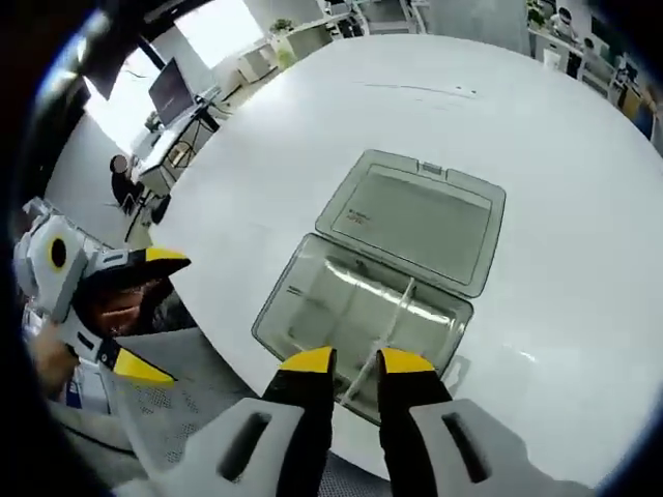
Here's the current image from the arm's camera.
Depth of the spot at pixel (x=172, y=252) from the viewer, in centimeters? About 15.5 centimeters
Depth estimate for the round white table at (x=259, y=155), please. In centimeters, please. About 37.5 centimeters
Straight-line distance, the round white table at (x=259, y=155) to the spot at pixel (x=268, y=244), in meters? About 0.218 meters
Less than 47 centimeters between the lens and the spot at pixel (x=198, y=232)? Yep
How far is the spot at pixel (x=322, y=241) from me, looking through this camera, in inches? About 8.3 inches
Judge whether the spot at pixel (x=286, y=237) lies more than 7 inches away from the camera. Yep
